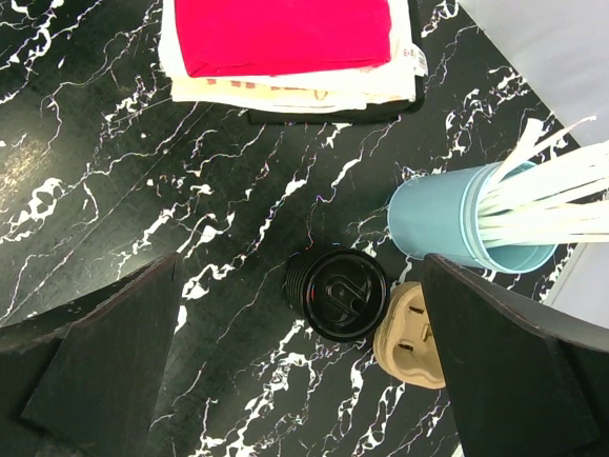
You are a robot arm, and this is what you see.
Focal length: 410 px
1. Which side of the teal cup at pixel column 433, row 210 needs a block so the dark cup at pixel column 338, row 289 can't slide sideways into it, left or right, from the camera's view?
Left.
2. Stitching this image onto the left end of a panorama, would the teal cup at pixel column 433, row 210 sit nearer the stitch line than the far edge?
Yes.
